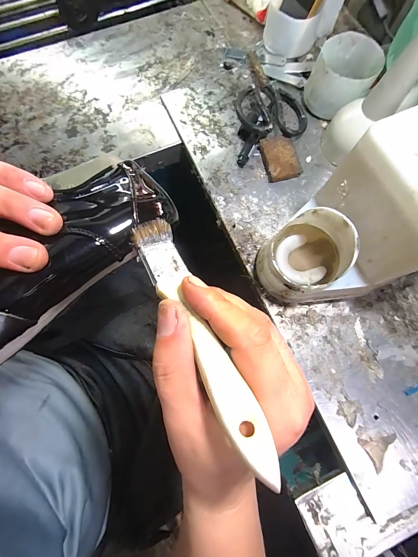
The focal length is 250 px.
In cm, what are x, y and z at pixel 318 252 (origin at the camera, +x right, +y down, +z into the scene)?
(14.4, -3.4, 33.0)

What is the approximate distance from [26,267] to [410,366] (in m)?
0.411

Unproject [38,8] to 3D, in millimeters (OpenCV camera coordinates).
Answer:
(-391, -620, 576)

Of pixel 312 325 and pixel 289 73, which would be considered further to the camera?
pixel 289 73

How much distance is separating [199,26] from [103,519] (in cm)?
80.8

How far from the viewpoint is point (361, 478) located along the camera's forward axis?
0.283 meters

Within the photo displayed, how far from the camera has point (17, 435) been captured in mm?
261

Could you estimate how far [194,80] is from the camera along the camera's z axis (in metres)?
0.432

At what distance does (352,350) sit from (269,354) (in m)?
0.264

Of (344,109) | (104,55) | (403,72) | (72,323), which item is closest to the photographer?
(403,72)

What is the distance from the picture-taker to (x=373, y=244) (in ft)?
0.861

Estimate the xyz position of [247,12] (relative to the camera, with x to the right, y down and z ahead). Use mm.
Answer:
(71, -491, 463)

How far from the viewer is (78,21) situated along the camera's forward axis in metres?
0.570

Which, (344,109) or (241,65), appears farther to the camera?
(241,65)

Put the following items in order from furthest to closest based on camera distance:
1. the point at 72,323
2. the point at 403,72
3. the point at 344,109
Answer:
the point at 72,323
the point at 344,109
the point at 403,72

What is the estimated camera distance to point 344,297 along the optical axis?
1.056 feet

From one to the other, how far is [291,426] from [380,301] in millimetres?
289

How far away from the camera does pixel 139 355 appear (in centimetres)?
42.6

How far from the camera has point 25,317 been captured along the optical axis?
13.9 centimetres

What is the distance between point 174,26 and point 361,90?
14.66 inches

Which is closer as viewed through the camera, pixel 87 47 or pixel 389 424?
pixel 389 424

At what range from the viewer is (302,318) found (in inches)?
13.03

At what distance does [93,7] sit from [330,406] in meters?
0.876
